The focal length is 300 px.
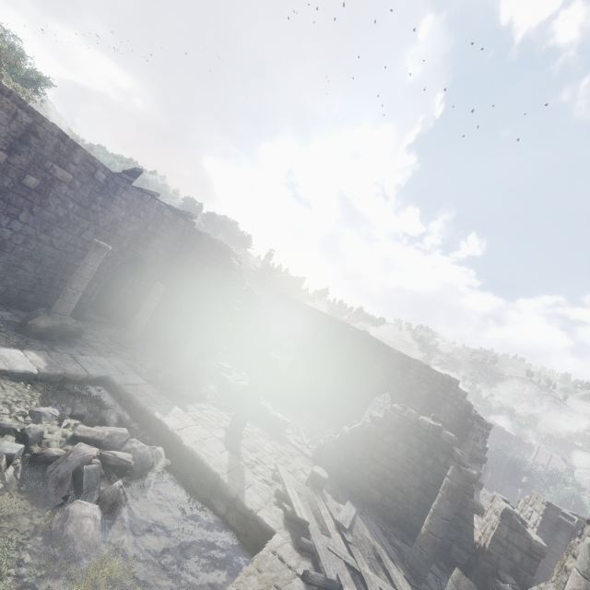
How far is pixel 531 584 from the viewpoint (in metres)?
9.28

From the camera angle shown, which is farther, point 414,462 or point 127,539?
point 414,462

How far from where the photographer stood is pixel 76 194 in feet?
40.1

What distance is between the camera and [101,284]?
48.2 ft

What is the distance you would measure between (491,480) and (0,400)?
72.2 metres

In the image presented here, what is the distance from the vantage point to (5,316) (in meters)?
10.7

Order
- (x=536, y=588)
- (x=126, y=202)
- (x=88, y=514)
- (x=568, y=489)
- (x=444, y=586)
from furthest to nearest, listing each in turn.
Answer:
(x=568, y=489), (x=126, y=202), (x=444, y=586), (x=536, y=588), (x=88, y=514)

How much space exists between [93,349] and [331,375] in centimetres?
1545

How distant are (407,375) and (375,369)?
2246 mm

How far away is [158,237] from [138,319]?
16.3ft

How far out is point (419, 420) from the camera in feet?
38.3

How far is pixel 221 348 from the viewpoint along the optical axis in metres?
15.6

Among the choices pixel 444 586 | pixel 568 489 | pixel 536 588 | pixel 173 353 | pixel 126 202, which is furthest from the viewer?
pixel 568 489

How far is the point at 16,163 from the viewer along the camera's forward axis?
10.3m

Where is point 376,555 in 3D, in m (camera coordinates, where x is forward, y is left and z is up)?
(7.93, -2.19, -7.00)

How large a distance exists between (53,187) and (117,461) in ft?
35.2

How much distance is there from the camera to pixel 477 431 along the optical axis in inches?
706

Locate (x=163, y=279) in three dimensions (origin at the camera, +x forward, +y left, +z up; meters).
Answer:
(17.44, 7.77, 0.90)

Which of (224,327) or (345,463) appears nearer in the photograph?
(345,463)

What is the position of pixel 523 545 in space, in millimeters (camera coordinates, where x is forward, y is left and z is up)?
(9609, -7432, -8153)

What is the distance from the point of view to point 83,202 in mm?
12531

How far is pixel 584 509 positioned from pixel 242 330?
51.7 metres

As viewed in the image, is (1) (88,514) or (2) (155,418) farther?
(2) (155,418)
